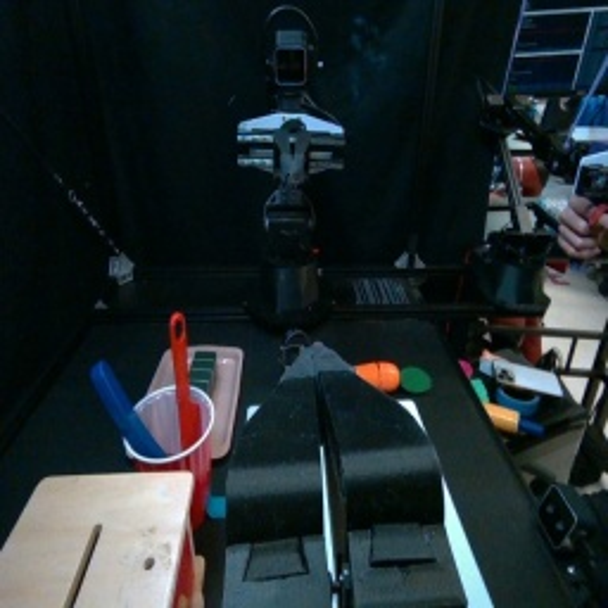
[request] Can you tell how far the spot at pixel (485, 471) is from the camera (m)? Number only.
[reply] 0.493
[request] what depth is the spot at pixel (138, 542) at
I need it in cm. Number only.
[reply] 30.1
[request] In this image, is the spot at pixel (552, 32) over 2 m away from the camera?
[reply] yes
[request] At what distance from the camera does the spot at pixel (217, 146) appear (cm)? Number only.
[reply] 86.8
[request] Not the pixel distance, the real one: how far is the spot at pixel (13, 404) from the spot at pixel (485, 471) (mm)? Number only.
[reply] 710
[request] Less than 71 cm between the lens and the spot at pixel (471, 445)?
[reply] yes
